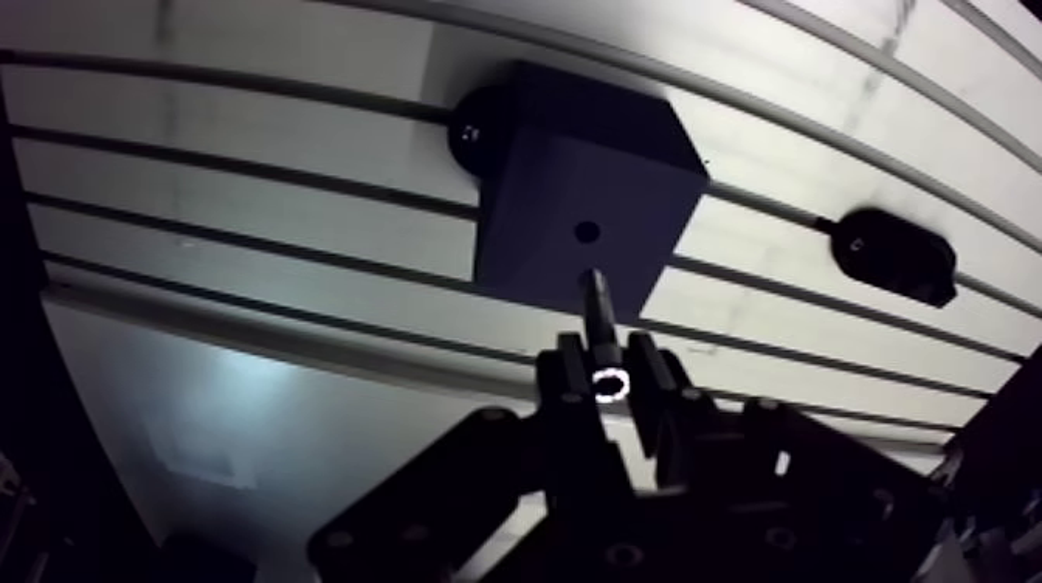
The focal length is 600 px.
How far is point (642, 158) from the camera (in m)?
0.205
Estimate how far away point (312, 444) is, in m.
0.434
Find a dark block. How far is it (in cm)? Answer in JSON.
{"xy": [594, 180], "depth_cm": 21.1}
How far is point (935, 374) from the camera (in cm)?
38.6
